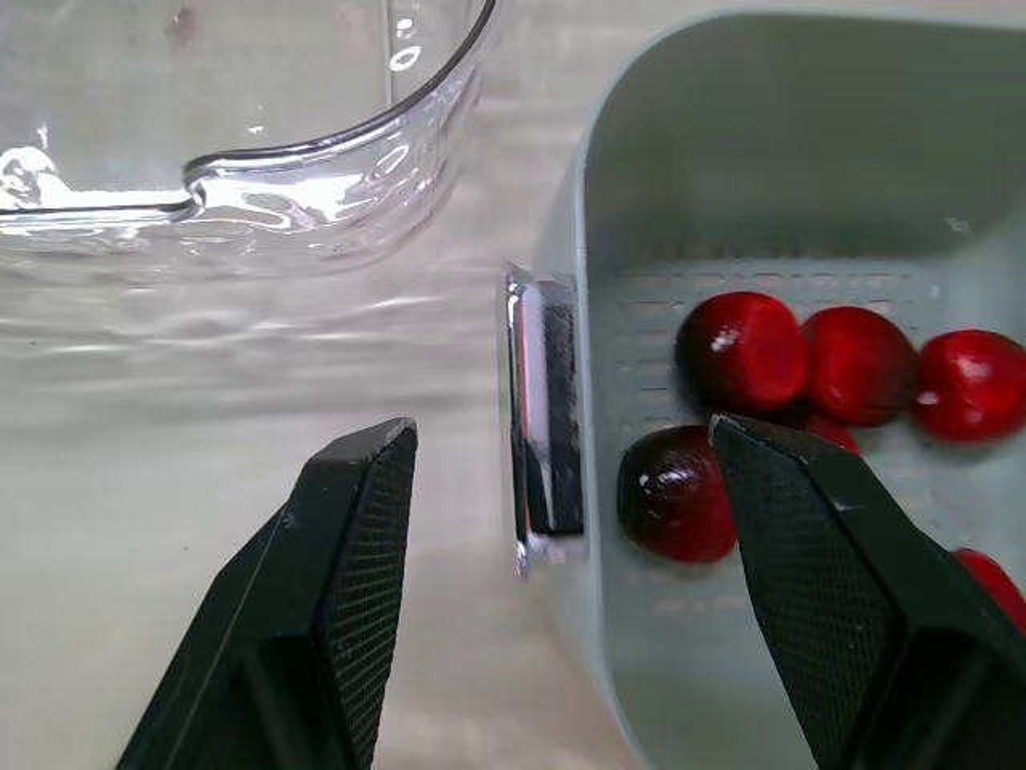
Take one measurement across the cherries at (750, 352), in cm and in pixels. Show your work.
Actual size ≈ 3.0 cm
Opposite edges: (681, 366), (806, 342)
Size in the image = √((806 − 681)² + (366 − 342)²) = 127 px
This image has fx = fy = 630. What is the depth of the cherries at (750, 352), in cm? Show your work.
Depth = focal length × actual size ÷ size in the image = 630 × 3.0 ÷ 127 = 14.9 cm
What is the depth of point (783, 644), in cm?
8.1
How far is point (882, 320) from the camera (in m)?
0.154
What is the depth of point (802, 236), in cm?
17.0
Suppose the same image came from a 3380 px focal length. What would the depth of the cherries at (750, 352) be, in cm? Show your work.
Depth = focal length × actual size ÷ size in the image = 3380 × 3.0 ÷ 127 = 79.8 cm
